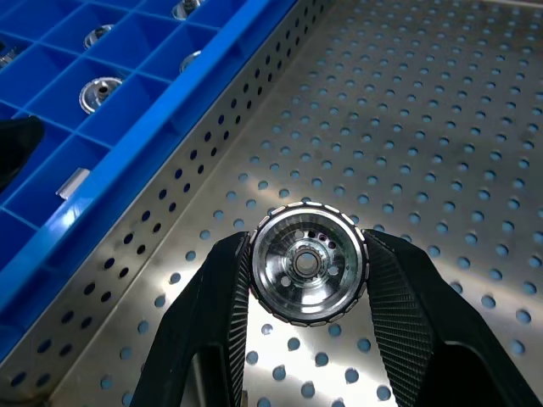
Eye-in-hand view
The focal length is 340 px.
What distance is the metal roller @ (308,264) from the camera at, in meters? It's about 0.098 m away.
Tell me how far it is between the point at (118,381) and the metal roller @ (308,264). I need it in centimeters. The distance is about 16.7 cm.
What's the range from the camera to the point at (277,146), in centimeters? It's about 27.3 cm away.
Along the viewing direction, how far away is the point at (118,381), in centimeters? Roughly 19.8 cm from the viewpoint.
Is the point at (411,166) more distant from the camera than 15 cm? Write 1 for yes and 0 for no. 1
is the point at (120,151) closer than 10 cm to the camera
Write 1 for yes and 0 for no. 0
